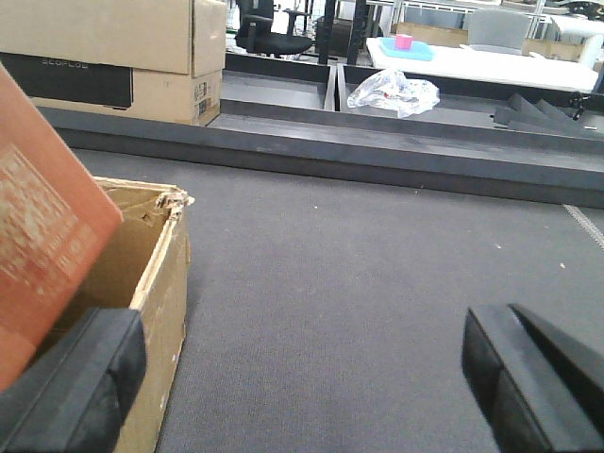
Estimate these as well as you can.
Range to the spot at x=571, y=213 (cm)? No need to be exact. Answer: 87
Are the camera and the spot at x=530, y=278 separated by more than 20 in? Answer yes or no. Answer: Yes.
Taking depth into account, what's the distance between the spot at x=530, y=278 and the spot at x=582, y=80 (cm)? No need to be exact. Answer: 165
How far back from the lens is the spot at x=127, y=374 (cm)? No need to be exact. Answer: 10
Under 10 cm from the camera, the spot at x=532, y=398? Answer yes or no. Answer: Yes.
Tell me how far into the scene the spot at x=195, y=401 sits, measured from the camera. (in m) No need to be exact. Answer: 0.46
